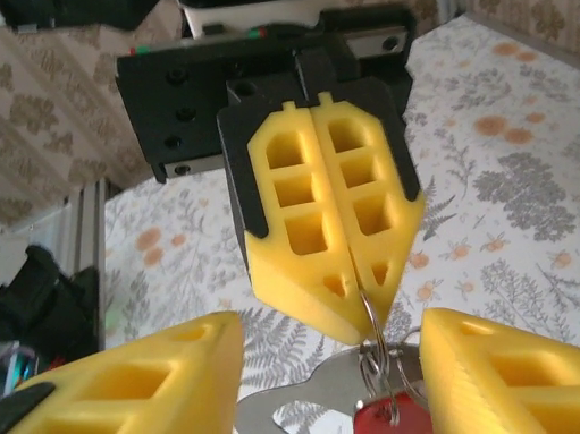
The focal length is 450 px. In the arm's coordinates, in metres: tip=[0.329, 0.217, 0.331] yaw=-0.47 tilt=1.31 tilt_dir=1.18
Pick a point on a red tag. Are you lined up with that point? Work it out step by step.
Red tag: pixel (370, 411)
Spot straight below the gripper: (372, 399)
Offset right in the picture ≈ -0.004 m
Offset up in the picture ≈ 0.004 m
Picture right, in the arm's axes = (cos(yaw), sin(yaw)) = (cos(-0.47), sin(-0.47)) = (0.892, -0.453)
Picture up, in the arm's axes = (-sin(yaw), cos(yaw)) = (0.453, 0.892)
Move = offset right × picture right + offset up × picture up = -0.004 × (0.892, -0.453) + 0.004 × (0.453, 0.892) = (-0.002, 0.005) m
Target = tip + move = (0.329, 0.217) + (-0.002, 0.005) = (0.327, 0.222) m
Length of the move = √((-0.002)² + 0.005²) = 0.005 m
Lined up (within 0.02 m)? 0.005 < 0.02, so yes
